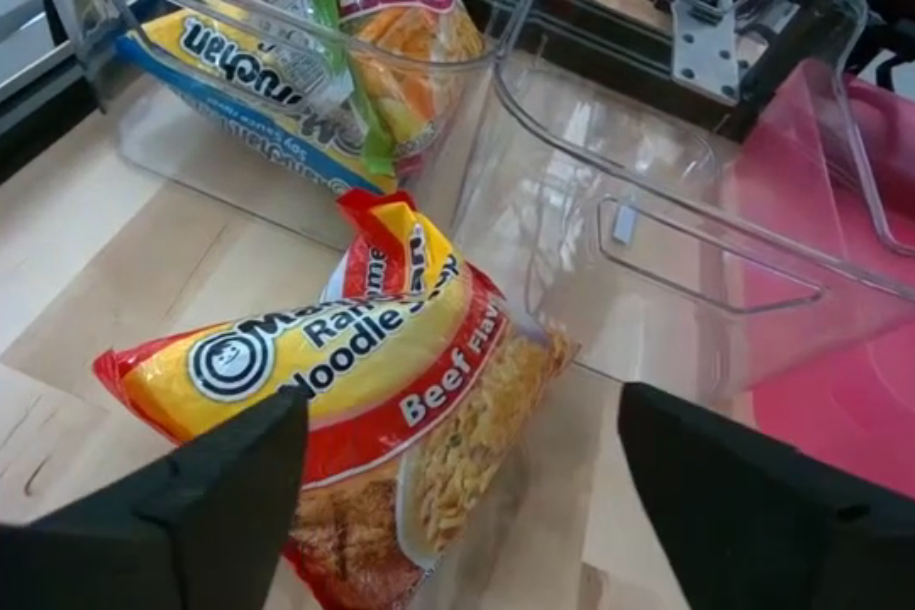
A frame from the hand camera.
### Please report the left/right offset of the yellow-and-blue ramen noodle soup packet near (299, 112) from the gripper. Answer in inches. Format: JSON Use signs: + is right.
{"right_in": -2.3}

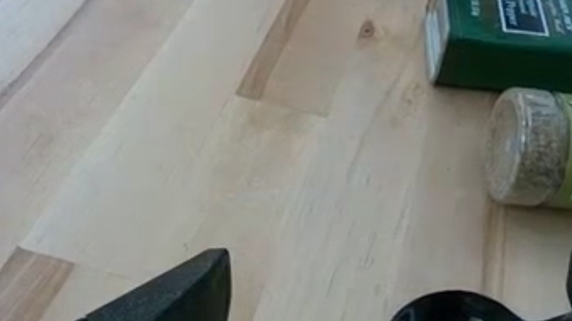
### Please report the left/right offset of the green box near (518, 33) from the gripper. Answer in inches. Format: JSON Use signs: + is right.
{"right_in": 2.5}

